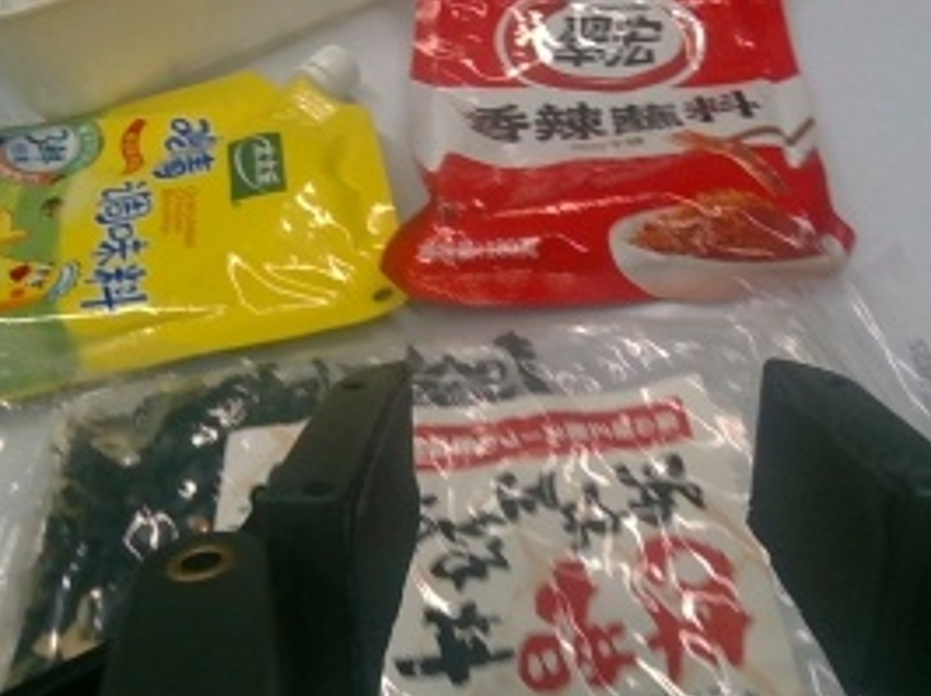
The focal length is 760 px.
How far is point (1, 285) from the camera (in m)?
0.238
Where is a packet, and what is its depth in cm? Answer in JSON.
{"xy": [621, 166], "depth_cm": 26.1}
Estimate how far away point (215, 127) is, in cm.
28.9
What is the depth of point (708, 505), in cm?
17.4
